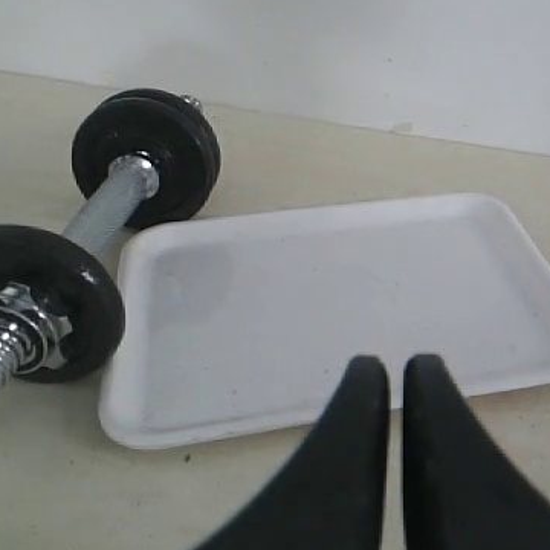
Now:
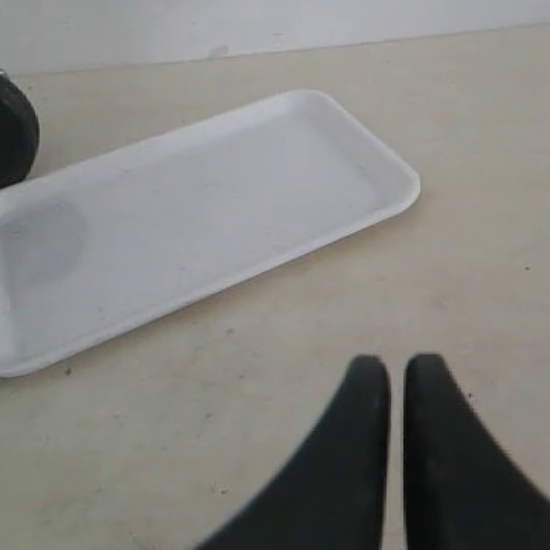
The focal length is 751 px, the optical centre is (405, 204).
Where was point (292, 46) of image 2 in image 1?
[479, 142]
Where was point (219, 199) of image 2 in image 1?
[377, 297]
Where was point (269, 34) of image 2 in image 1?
[460, 125]
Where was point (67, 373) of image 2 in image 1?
[186, 460]
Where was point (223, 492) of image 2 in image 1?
out of view
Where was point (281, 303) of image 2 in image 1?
hidden
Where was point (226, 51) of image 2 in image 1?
[412, 130]
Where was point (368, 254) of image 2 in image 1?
[529, 419]
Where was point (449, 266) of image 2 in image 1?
out of view
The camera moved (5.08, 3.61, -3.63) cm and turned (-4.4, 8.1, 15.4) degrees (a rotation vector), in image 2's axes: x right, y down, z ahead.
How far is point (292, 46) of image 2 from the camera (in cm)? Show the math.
Same point in image 1: (479, 142)
Lens distortion: small
Corrected for the turn = (479, 142) rotated by (4.4, -8.1, -15.4) degrees = (347, 81)
Shift in x = 347 - 292 = 55 px
Pixels from centre = 347 - 405 = -58 px
Depth = (focal length * move right - pixels from centre * move ahead) / shift = (751 * 5.08 - (-58) * (-3.63)) / 55 = (3815.08 - 210.54) / 55 = 3604.54 / 55 = 65.5 cm
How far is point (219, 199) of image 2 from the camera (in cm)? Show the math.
Same point in image 1: (377, 297)
Lens distortion: small
Corrected for the turn = (377, 297) rotated by (4.4, -8.1, -15.4) degrees = (290, 259)
Shift in x = 290 - 219 = 71 px
Pixels from centre = 290 - 405 = -115 px
Depth = (focal length * move right - pixels from centre * move ahead) / shift = (751 * 5.08 - (-115) * (-3.63)) / 71 = (3815.08 - 417.45) / 71 = 3397.63 / 71 = 47.9 cm
